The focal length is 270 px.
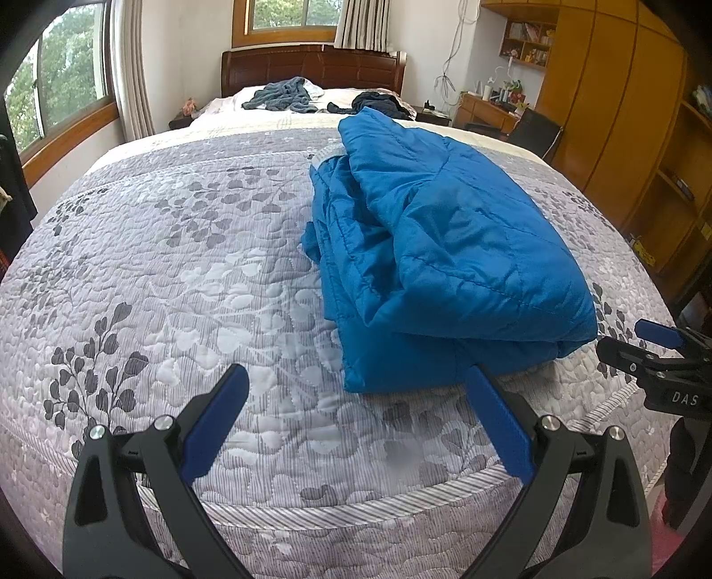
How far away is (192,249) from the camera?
27.1 centimetres

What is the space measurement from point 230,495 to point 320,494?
0.062 metres

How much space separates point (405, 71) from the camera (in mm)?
2225

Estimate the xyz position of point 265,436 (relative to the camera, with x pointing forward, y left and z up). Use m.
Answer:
(0.163, 0.063, -0.098)

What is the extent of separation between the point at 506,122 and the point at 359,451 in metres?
2.725

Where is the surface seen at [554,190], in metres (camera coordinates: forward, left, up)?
(0.545, -0.516, 0.269)

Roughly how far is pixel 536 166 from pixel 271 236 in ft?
2.642

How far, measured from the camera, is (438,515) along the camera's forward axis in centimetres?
13.5

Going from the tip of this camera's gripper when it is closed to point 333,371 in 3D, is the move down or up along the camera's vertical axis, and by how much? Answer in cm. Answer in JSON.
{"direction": "down", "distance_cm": 2.4}

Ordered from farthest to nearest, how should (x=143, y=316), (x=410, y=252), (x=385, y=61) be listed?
(x=385, y=61), (x=143, y=316), (x=410, y=252)

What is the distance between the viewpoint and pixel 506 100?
2286 mm

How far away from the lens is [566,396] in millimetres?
190

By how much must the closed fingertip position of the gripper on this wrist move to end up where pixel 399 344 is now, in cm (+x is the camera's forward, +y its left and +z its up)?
(3.3, -2.6, 0.4)

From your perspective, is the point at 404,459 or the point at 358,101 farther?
the point at 358,101

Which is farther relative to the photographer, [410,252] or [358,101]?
[358,101]

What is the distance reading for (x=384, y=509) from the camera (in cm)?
13.8

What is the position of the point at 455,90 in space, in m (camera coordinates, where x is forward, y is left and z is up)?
(2.405, -1.150, 2.378)

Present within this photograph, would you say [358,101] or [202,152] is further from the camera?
[358,101]

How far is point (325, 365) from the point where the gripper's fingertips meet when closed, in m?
0.078

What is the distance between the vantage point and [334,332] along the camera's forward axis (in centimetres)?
22.3

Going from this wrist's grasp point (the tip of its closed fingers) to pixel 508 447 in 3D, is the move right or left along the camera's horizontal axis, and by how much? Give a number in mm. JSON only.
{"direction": "right", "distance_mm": 49}

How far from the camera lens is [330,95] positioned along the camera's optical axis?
2036 mm

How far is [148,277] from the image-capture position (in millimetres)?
239

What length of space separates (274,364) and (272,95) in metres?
2.426

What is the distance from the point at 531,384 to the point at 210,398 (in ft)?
0.791

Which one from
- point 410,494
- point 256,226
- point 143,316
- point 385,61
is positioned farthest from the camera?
point 385,61

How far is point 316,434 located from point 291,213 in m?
0.259
